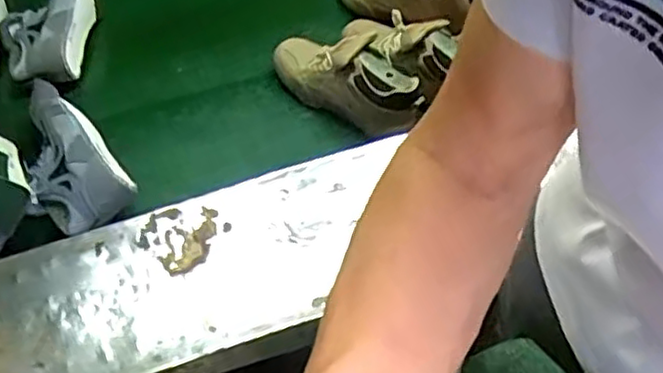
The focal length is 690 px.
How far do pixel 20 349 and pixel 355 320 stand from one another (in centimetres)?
57.7

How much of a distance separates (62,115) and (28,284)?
0.265m

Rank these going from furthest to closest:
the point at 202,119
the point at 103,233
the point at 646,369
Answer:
the point at 202,119, the point at 103,233, the point at 646,369

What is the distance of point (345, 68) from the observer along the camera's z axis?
3.368ft

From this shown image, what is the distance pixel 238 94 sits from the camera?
3.740ft

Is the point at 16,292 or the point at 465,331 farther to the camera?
the point at 16,292

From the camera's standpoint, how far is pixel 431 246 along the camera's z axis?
400mm

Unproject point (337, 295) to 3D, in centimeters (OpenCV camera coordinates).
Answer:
(0.3, 6.2, 40.0)

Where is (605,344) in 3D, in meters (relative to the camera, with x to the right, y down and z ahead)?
(0.198, 0.115, 0.531)

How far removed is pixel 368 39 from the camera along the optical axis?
3.387ft

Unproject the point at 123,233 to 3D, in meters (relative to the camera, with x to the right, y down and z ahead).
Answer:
(-0.276, 0.062, 0.898)

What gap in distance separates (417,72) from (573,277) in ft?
1.823

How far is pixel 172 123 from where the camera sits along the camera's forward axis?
1092 mm

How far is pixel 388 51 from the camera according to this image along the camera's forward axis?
3.496 ft

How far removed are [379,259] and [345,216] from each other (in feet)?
1.729

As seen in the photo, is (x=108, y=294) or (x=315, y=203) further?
(x=315, y=203)

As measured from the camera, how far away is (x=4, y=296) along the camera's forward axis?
2.738 feet

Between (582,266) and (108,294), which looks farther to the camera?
(108,294)

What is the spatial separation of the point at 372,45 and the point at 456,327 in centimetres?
71.7

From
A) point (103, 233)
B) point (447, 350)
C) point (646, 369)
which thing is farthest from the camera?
point (103, 233)

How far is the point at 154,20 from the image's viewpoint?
1379 mm

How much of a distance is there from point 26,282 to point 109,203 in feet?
0.494

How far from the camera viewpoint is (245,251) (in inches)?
35.18
